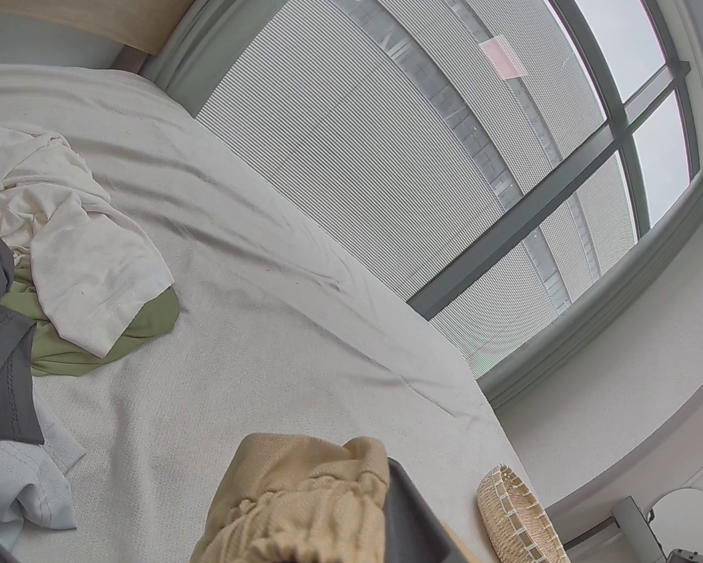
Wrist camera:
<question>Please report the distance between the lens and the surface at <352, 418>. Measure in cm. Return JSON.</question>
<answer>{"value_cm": 36.8}</answer>
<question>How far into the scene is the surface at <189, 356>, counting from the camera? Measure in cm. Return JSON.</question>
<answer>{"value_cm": 25.2}</answer>
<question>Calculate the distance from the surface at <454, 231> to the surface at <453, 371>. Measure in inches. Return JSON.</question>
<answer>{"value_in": 27.1}</answer>
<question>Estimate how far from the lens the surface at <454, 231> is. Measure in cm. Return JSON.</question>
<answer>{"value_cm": 135.0}</answer>
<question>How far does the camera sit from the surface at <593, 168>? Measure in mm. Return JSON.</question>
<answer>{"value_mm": 1124}</answer>
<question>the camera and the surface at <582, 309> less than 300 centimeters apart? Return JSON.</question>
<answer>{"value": true}</answer>
